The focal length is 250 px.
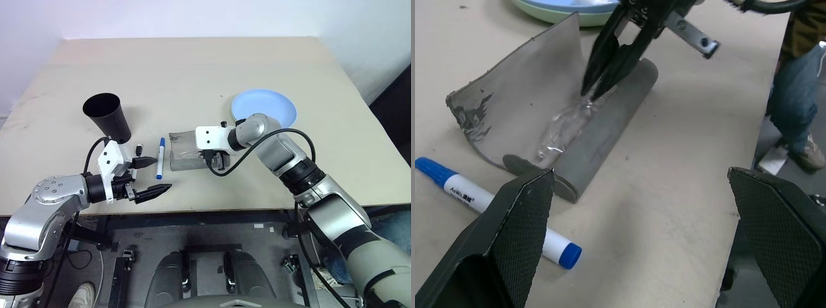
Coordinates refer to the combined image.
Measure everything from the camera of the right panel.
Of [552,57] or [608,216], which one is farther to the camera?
[552,57]

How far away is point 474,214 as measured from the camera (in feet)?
0.516

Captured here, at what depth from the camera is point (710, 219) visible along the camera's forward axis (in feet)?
0.571

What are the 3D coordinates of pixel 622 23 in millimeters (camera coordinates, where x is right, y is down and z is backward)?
(0, -104, -196)

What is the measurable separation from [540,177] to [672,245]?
10.6cm

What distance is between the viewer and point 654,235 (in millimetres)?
163

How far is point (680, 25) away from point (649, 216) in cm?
13.4

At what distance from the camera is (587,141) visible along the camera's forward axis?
0.171m

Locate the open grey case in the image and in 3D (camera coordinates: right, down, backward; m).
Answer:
(600, 122), at (-0.015, -0.025, -0.183)

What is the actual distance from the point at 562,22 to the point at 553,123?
0.320 ft

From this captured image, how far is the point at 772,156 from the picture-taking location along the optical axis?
1195 millimetres

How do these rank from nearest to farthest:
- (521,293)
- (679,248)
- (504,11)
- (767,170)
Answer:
(521,293)
(679,248)
(504,11)
(767,170)

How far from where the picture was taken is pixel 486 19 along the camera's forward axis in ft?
1.034

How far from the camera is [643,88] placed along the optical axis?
8.63 inches

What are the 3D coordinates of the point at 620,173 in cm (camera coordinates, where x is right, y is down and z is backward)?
(-0.1, 1.3, -18.9)

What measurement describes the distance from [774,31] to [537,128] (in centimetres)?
40.1

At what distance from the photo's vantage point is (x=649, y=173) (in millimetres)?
192

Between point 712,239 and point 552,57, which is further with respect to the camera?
point 552,57
